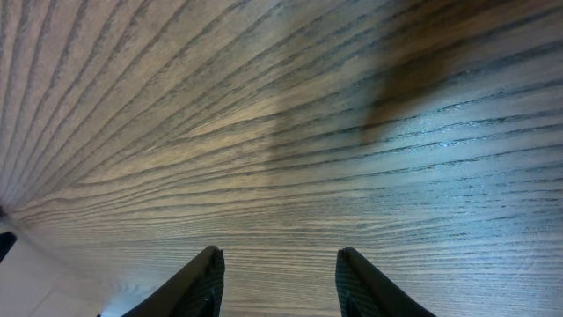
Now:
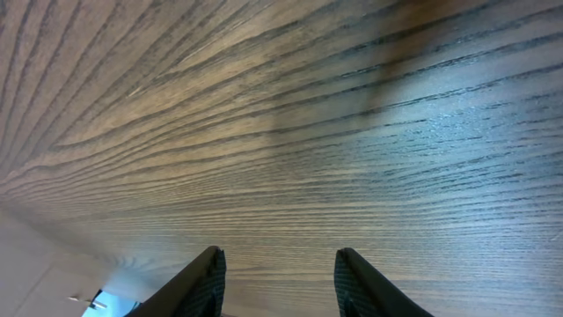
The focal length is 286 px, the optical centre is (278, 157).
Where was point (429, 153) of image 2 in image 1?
[392, 213]
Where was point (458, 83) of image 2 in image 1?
[405, 164]
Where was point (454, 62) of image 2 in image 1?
[399, 149]
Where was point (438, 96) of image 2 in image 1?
[392, 172]
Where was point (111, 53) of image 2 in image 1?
[134, 119]
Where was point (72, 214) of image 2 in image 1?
[82, 241]
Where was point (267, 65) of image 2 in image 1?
[259, 140]
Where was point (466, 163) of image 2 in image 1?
[422, 222]
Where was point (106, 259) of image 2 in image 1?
[109, 284]
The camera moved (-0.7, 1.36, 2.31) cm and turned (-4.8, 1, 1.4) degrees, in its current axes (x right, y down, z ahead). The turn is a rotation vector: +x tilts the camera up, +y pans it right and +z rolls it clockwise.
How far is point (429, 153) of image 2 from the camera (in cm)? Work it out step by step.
Match in image 1: (392, 213)
Lens distortion: small
With the camera's turn undone = (392, 213) rotated by (4.8, -1, -1.4) degrees = (386, 186)
Shift in x = 386 − 429 = -43 px
Pixels from centre = 386 − 278 = 108 px
Depth = (focal length × move right − pixels from centre × move ahead) / shift = (286 × (-0.7) − 108 × 2.31) / (-43) = (-200.2 − 249.48) / (-43) = -449.68 / (-43) = 10.5 cm
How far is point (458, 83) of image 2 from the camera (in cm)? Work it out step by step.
Match in image 1: (405, 164)
Lens distortion: small
With the camera's turn undone = (405, 164) rotated by (4.8, -1, -1.4) degrees = (399, 137)
Shift in x = 399 − 458 = -59 px
Pixels from centre = 399 − 278 = 121 px
Depth = (focal length × move right − pixels from centre × move ahead) / shift = (286 × (-0.7) − 121 × 2.31) / (-59) = (-200.2 − 279.51) / (-59) = -479.71 / (-59) = 8.1 cm
